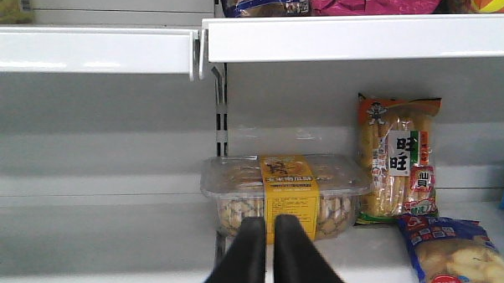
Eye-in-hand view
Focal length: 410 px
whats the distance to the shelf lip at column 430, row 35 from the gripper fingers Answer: 24.1 cm
